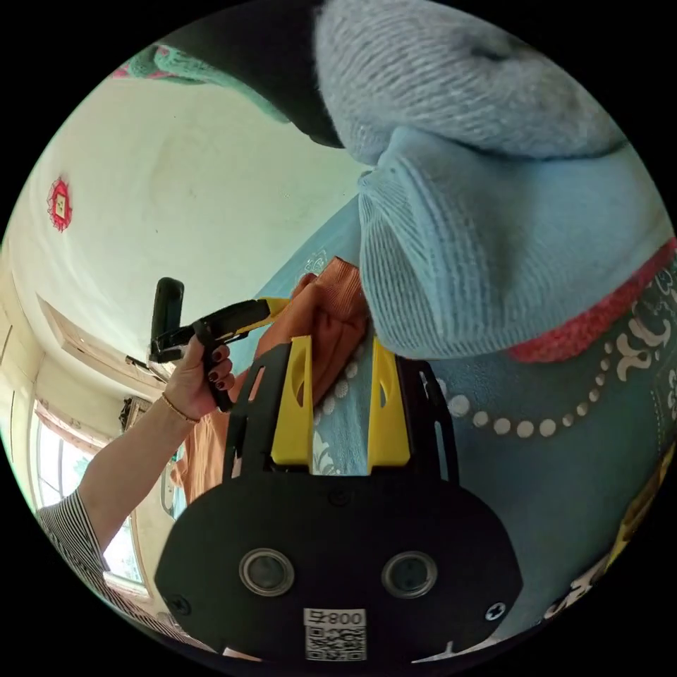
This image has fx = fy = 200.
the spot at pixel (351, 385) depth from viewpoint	26 centimetres
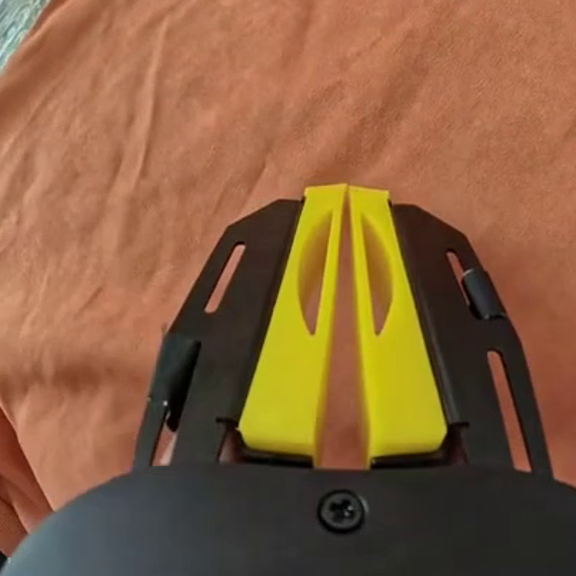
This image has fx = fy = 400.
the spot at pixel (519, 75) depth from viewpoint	19 centimetres
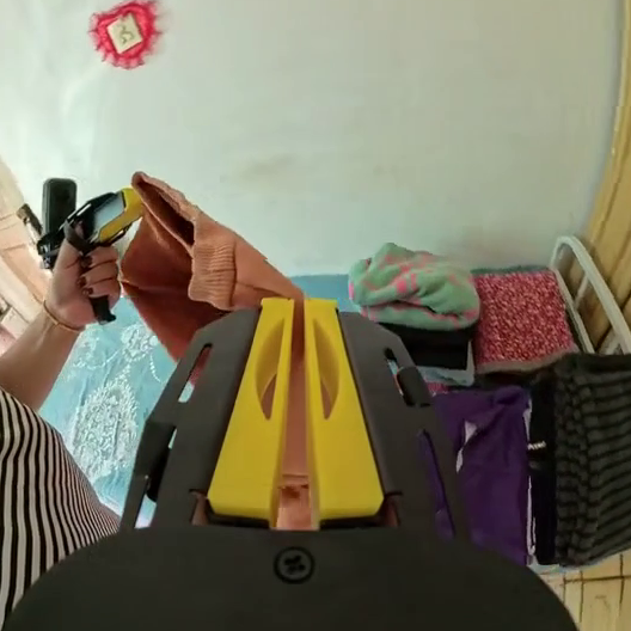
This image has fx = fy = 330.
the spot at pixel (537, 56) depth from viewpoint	74 centimetres
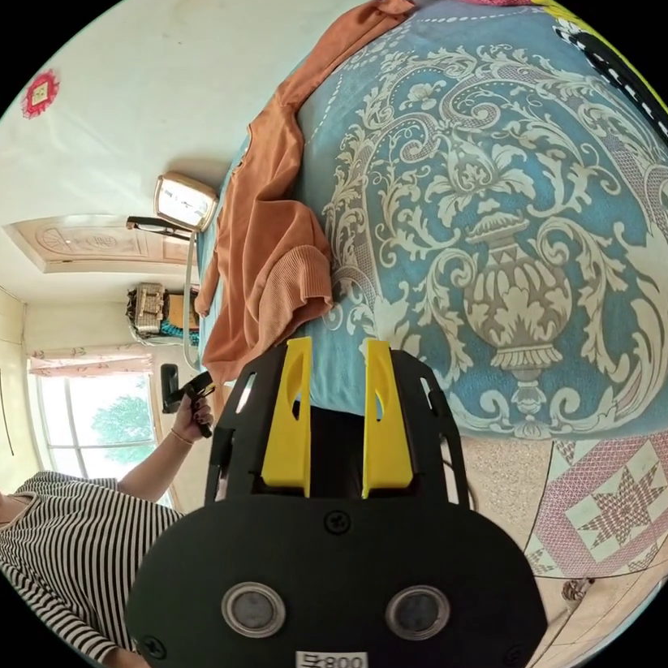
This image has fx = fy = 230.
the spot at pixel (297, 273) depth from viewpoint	29 centimetres
